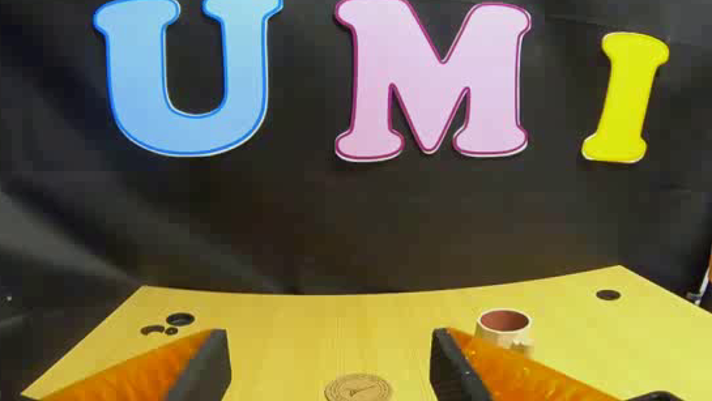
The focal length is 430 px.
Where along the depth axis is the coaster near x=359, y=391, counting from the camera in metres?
0.516
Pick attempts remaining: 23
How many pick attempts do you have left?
I have 23 pick attempts left.
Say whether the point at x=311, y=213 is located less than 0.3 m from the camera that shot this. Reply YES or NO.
NO
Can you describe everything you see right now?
I see a light wooden table with a mug on the right, a round patterned disc near the front and a few small dark round items. Behind it hangs a black backdrop with a blue U, a pink M and a yellow I. Two orange and black gripper fingers reach in from the bottom of the view.
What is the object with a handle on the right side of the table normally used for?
It's a mug, normally used for drinking hot drinks such as coffee or tea.
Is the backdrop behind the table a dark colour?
Yes, the backdrop is black.
